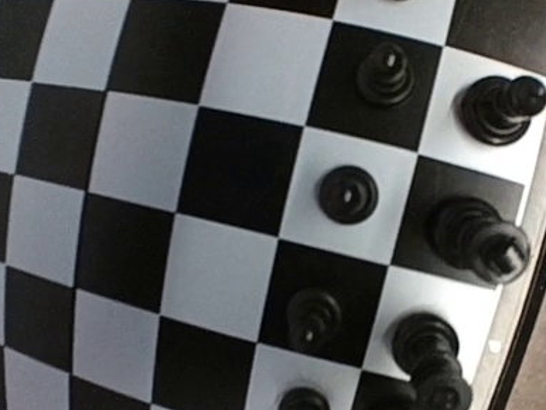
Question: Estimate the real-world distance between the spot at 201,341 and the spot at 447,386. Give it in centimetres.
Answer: 7.7 centimetres

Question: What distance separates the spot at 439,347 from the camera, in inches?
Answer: 4.4 inches

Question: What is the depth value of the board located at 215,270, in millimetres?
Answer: 137 millimetres

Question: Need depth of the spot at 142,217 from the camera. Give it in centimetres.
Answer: 14.1 centimetres

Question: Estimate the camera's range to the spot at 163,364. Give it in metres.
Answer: 0.142 metres

